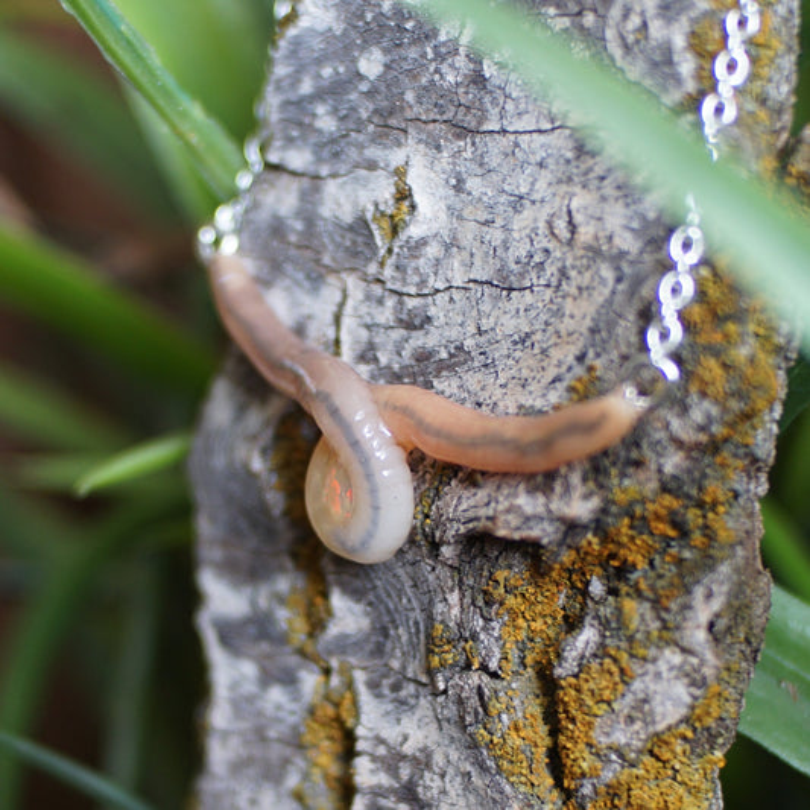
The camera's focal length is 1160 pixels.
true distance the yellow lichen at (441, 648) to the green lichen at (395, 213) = 4 centimetres
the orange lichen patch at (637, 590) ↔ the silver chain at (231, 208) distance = 6 centimetres
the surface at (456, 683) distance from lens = 11 centimetres
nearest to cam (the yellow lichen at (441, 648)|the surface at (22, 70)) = the yellow lichen at (441, 648)
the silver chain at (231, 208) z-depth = 13 centimetres
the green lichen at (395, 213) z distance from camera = 12 centimetres
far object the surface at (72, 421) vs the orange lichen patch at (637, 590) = the surface at (72, 421)
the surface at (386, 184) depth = 12 centimetres
